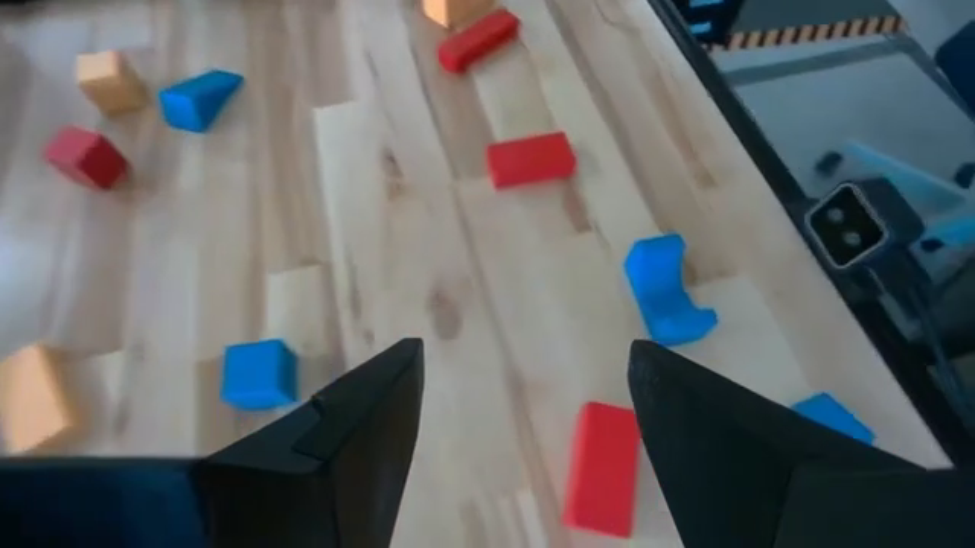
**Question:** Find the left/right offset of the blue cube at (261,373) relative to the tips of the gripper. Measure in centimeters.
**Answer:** Approximately 13.4 centimeters to the left.

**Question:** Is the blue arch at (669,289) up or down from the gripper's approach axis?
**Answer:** Go down.

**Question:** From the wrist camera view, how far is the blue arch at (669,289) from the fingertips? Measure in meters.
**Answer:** I estimate 0.219 meters.

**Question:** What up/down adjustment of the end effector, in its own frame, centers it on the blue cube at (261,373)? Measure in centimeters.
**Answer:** It's 8.2 centimeters down.

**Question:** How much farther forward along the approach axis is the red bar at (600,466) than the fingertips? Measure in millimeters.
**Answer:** 101 millimeters.

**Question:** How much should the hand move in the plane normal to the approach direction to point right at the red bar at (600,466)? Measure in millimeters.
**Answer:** Go 44 millimeters to the right and 116 millimeters down.

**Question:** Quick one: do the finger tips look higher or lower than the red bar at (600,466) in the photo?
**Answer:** The finger tips are higher in the photo.

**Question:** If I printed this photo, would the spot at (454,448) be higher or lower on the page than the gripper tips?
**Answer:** The spot at (454,448) is lower in the photo.

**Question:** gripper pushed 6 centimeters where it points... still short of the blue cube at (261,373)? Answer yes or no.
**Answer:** yes

